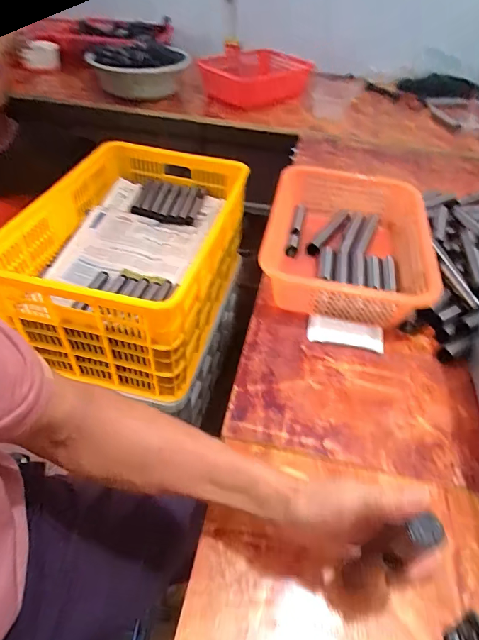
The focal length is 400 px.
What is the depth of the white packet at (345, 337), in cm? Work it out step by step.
Edges: (307, 327), (383, 341)
True size ≈ 11.7 cm
Size in the image = √((383 - 307)² + (341 - 327)²) = 77 px
Depth = focal length · true size / size in the image = 400 · 11.7 / 77 = 60.8 cm
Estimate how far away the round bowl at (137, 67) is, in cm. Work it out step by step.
Edges: (86, 62), (190, 58)
True size ≈ 31.3 cm
Size in the image = √((190 - 86)² + (62 - 58)²) = 104 px
Depth = focal length · true size / size in the image = 400 · 31.3 / 104 = 120.4 cm
